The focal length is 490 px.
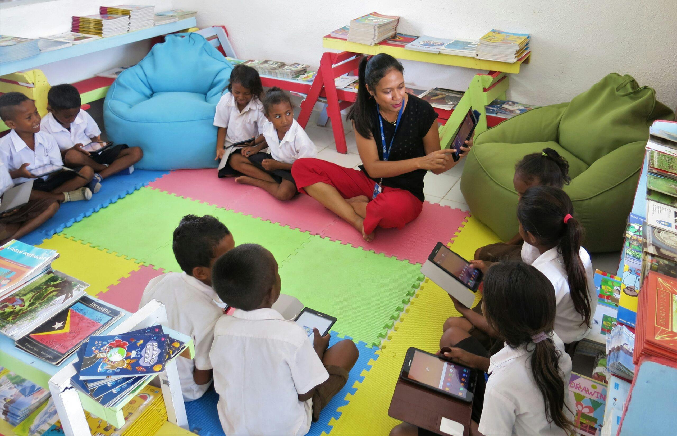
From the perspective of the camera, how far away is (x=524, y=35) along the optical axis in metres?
3.14

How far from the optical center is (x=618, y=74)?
9.30 feet

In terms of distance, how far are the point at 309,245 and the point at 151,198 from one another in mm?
1159

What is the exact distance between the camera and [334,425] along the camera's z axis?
5.58ft

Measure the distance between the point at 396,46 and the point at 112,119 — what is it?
2012 mm

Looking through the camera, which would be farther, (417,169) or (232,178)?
(232,178)

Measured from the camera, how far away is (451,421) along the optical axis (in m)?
1.44

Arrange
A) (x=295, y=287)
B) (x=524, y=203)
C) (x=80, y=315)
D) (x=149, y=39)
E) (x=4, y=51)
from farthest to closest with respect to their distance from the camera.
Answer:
(x=149, y=39)
(x=4, y=51)
(x=295, y=287)
(x=524, y=203)
(x=80, y=315)

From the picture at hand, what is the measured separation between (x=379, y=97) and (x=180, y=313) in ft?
4.65

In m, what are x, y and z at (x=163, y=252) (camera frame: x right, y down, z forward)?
(-0.93, 0.19, 2.58)

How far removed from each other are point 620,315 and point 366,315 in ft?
3.33

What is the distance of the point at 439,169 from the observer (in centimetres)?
244

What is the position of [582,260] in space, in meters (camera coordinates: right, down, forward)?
(0.81, 0.14, 1.62)

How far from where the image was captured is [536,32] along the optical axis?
3.15 metres

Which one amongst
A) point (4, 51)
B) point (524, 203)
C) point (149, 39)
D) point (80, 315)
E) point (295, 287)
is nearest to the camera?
point (80, 315)

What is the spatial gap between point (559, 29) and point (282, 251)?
2.24m

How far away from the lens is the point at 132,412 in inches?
50.3

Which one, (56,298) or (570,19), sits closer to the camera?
(56,298)

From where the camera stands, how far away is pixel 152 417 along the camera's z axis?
4.27 feet

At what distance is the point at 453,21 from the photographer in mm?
3412

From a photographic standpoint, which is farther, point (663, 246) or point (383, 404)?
point (383, 404)

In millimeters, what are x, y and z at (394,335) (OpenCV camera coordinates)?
(238, 496, 2061)

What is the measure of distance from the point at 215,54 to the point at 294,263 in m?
2.16
